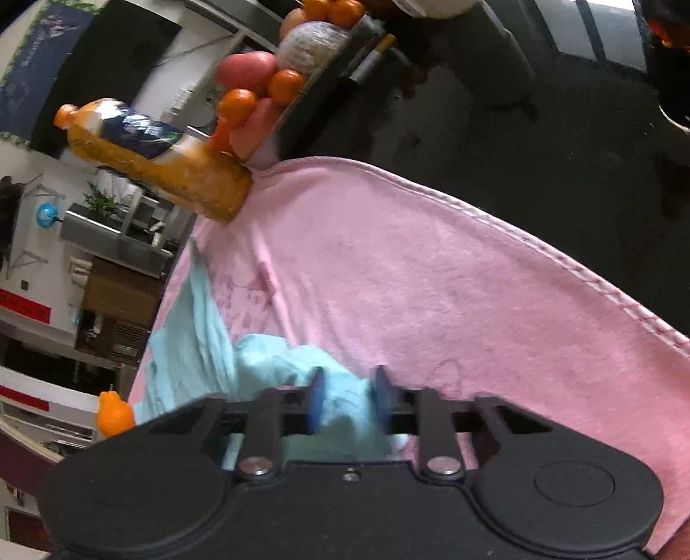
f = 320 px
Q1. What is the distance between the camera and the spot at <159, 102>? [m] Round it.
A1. 1.61

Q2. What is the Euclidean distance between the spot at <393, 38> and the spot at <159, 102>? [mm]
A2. 2178

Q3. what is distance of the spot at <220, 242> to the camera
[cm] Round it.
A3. 41

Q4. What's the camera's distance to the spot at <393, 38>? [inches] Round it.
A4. 11

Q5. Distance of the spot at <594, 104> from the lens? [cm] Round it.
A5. 12

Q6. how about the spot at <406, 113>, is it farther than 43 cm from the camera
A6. no

